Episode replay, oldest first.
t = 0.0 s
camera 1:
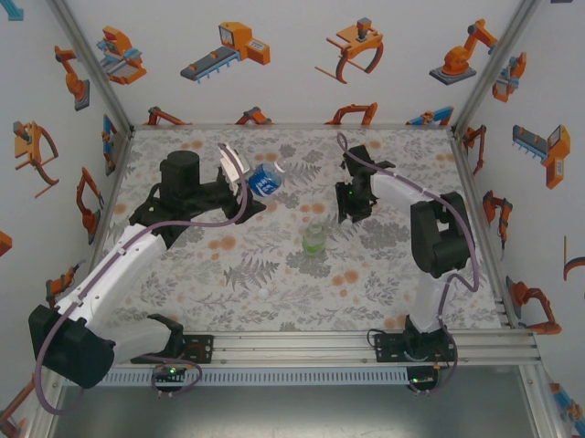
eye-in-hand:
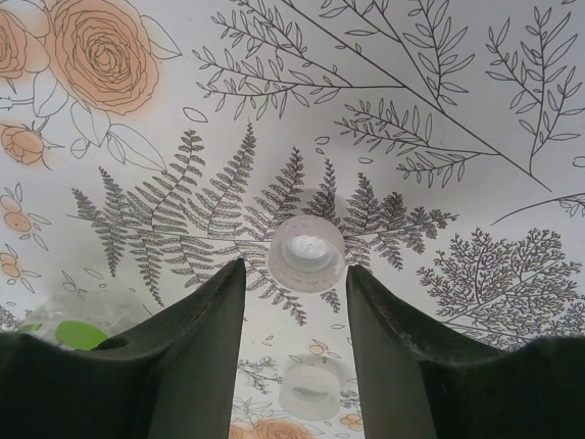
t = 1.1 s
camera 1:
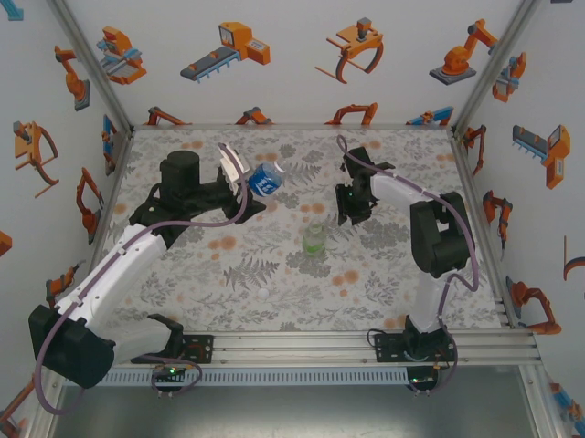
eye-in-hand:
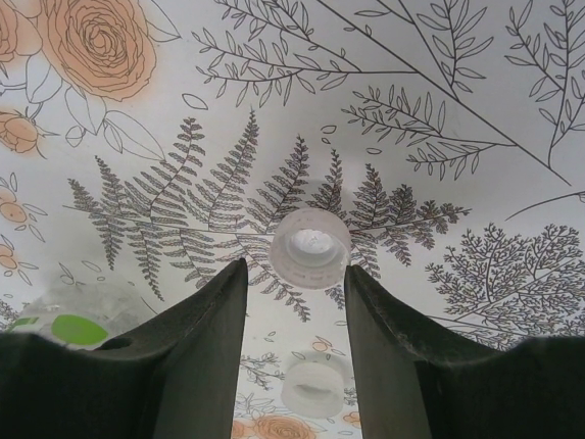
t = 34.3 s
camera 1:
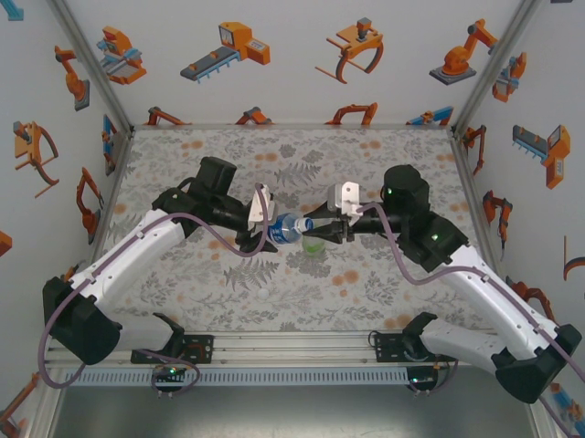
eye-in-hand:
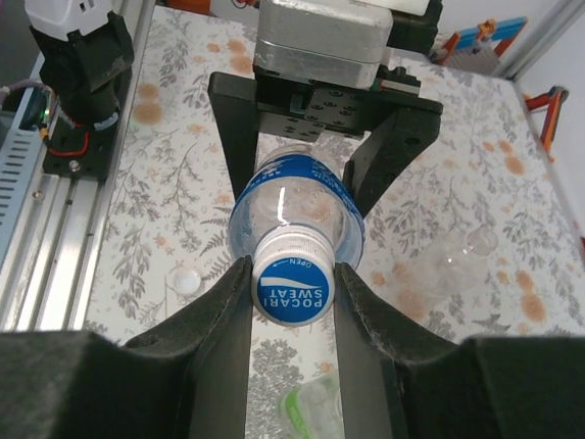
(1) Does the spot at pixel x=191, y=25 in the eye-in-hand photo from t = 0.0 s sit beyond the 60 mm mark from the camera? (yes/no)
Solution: Yes.
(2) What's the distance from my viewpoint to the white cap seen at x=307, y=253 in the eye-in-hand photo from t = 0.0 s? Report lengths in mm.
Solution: 149
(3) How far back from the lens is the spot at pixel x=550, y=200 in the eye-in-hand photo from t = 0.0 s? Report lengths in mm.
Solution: 140
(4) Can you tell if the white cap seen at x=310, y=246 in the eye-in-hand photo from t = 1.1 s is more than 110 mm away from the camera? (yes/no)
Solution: Yes.
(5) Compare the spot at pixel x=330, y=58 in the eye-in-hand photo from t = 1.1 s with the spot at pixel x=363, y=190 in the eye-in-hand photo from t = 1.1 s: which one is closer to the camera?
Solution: spot at pixel x=330, y=58 in the eye-in-hand photo from t = 1.1 s
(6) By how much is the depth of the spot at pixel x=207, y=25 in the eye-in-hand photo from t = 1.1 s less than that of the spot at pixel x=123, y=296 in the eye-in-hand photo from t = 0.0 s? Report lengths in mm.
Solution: 83
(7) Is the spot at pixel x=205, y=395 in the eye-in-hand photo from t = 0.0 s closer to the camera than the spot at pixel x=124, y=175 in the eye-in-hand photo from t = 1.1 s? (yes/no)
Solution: Yes.
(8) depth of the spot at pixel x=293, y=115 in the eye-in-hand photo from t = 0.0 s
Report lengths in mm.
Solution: 138
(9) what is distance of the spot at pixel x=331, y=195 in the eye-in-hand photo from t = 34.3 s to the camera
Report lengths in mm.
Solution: 173
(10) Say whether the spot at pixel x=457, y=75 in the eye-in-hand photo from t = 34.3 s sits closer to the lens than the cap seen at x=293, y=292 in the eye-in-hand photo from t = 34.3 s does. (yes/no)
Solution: No.
